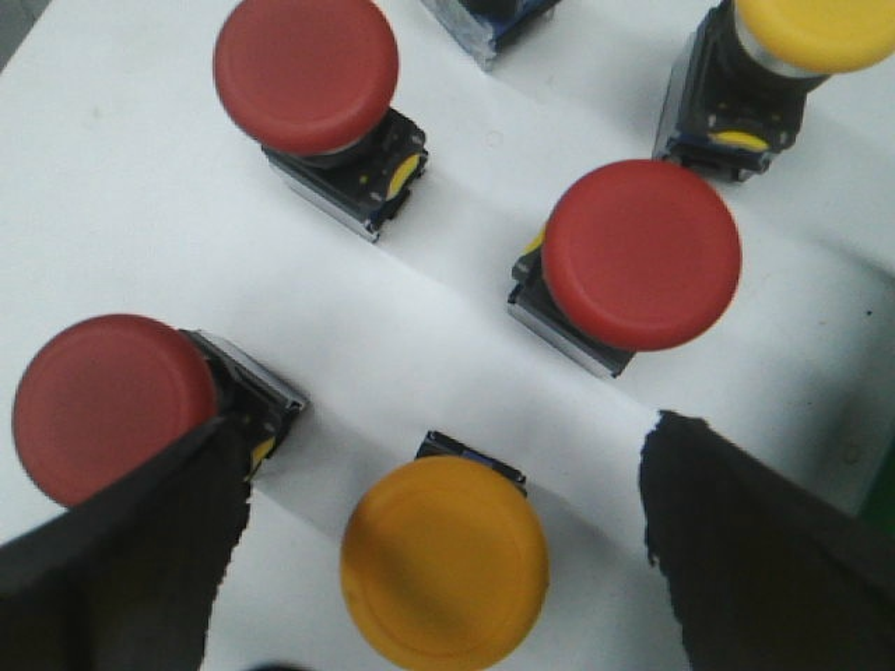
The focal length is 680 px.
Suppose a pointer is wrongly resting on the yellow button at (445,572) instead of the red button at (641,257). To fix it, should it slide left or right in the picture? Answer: right
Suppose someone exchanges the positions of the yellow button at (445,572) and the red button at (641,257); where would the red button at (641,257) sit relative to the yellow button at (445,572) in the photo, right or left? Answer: left
